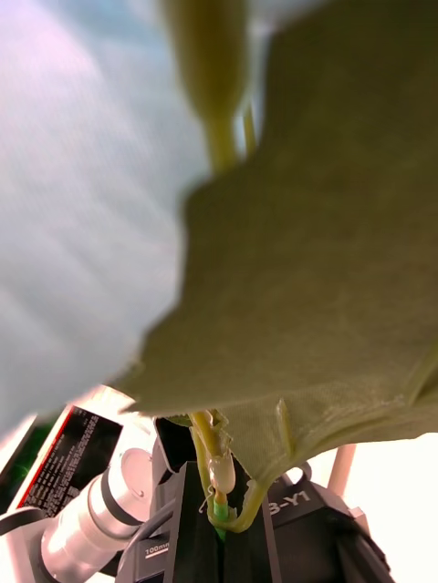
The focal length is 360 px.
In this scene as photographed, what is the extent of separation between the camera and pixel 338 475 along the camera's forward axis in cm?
50.8

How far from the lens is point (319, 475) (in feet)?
1.656

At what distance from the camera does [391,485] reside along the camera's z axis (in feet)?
1.357

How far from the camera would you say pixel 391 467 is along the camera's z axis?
0.423 m

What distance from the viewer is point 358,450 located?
0.493 metres

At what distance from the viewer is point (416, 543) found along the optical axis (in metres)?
0.360

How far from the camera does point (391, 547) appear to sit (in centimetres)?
38.7

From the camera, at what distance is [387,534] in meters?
0.396

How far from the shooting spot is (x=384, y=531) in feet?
1.318
